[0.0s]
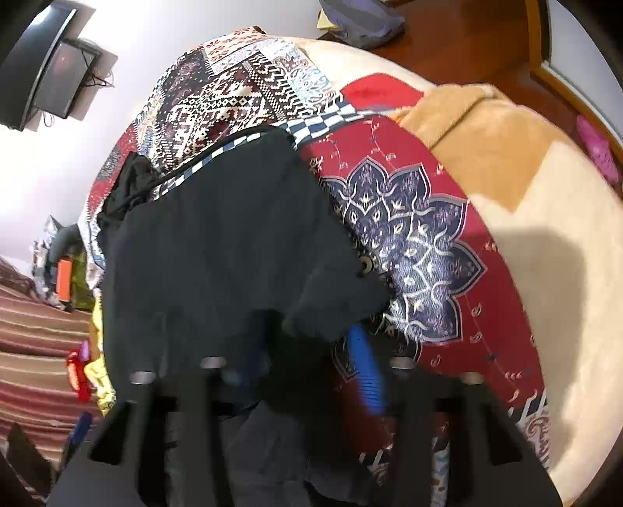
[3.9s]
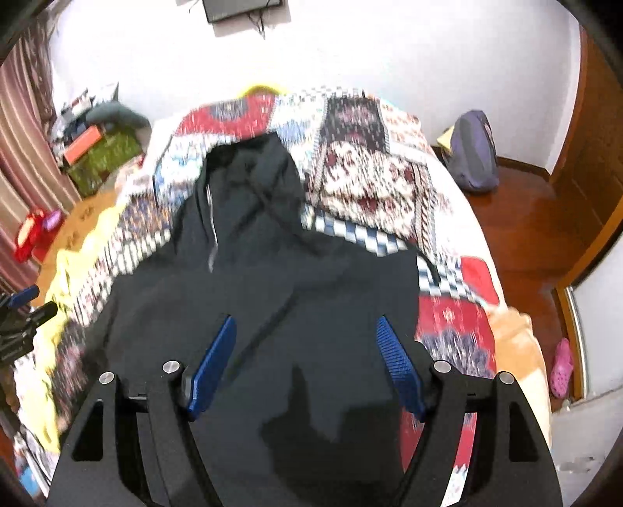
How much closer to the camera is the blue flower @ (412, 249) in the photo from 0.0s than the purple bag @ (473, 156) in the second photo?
82.7 cm
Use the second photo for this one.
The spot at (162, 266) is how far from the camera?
31.6 cm
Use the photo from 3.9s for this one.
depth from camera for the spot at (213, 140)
49.7 cm
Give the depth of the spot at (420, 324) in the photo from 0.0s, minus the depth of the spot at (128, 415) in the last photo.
5.5 cm
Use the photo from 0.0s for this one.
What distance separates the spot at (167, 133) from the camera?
30.5 cm
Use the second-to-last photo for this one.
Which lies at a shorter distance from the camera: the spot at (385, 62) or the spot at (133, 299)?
the spot at (133, 299)
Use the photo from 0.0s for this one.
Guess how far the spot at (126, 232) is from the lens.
17.9 cm
